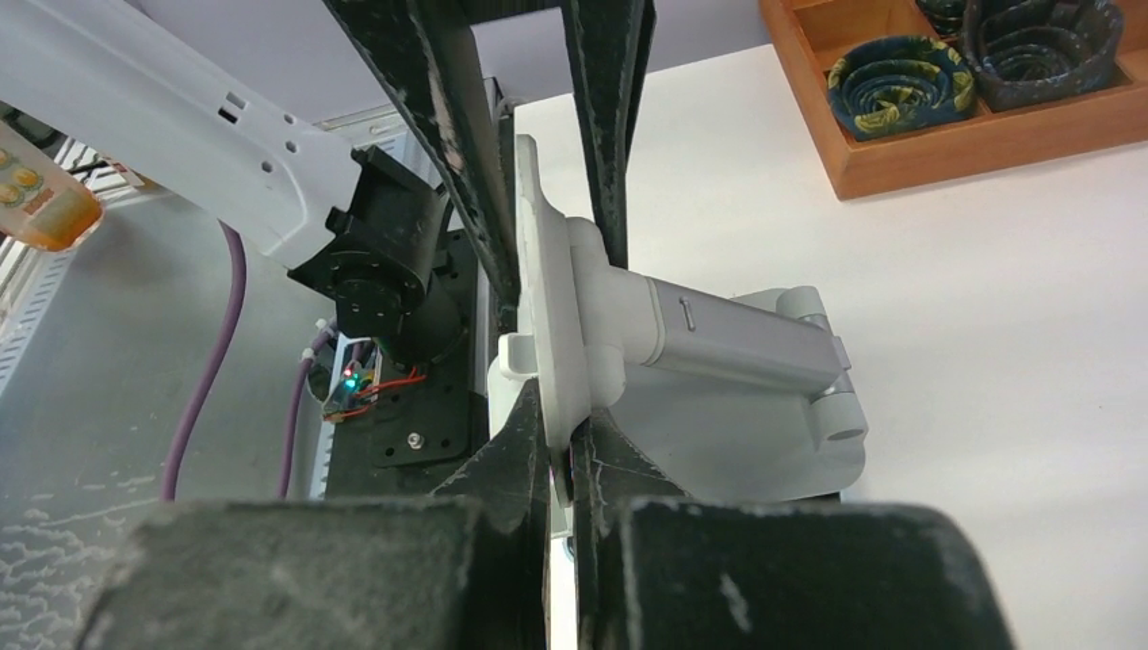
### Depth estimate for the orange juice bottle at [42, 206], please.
57.8 centimetres

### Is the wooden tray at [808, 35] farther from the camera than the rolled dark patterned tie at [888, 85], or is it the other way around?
the wooden tray

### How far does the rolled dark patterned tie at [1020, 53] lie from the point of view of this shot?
39.6 centimetres

